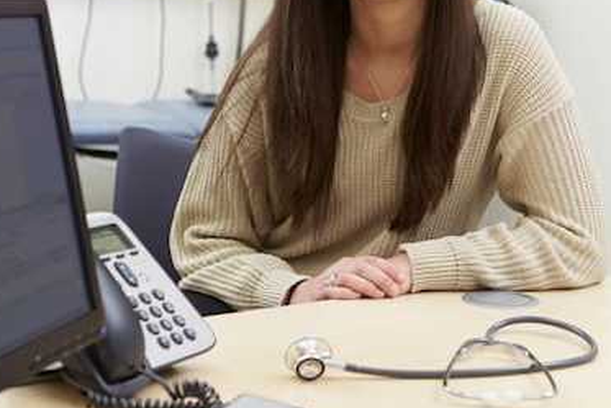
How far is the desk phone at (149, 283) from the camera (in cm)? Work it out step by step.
Opposite edges: (109, 212), (179, 364)
Real size parallel to the image plane ≈ 17.8 cm
Size in pixels = √((179 − 109)² + (364 − 212)²) = 167 px
Focal length ≈ 1030 px
Depth = focal length × real size / size in pixels = 1030 × 17.8 / 167 = 109.8 cm
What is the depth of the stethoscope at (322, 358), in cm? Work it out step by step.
Opposite edges: (286, 360), (597, 342)
Real size parallel to the image plane ≈ 32.3 cm
Size in pixels = √((597 − 286)² + (360 − 342)²) = 312 px
Depth = focal length × real size / size in pixels = 1030 × 32.3 / 312 = 106.6 cm
